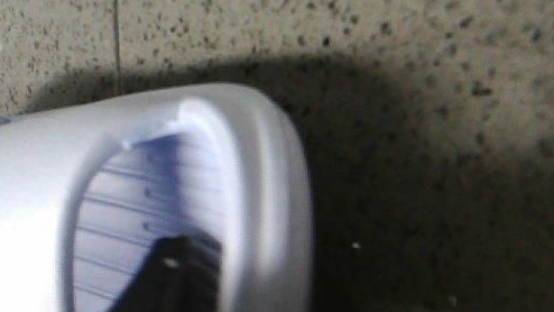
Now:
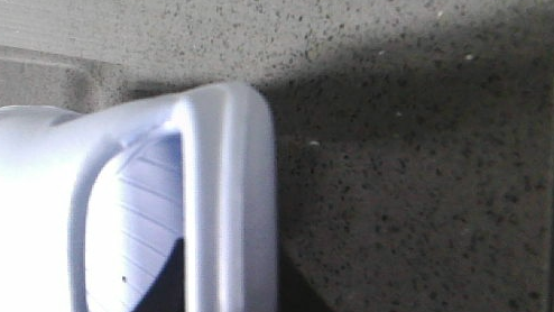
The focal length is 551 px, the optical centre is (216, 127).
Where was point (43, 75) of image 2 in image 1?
out of view
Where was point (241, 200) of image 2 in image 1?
moved
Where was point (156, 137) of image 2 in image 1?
moved
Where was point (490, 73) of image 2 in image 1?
out of view
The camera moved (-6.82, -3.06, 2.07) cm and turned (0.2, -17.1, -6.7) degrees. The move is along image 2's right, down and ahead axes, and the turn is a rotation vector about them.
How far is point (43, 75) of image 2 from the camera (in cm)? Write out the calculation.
Same point in image 1: out of view, so can't triangulate
Depth ≈ 60.8 cm
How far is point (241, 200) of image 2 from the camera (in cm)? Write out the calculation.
Same point in image 1: it moved, so can't triangulate
Depth ≈ 8.8 cm
